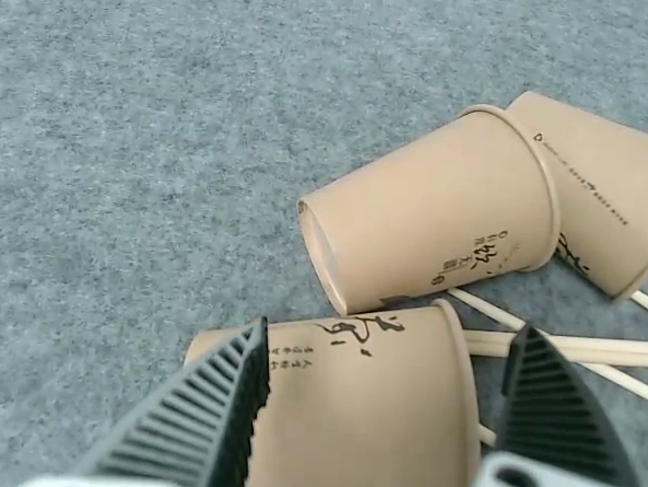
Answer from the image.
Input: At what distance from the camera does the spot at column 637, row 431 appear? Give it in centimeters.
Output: 20.1 centimeters
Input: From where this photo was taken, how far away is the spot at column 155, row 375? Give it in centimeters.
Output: 19.1 centimeters
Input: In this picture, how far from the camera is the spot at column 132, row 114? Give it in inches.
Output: 10.0 inches
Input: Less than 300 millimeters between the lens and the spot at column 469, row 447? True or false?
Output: True
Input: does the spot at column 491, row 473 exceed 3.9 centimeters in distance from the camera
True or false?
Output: True
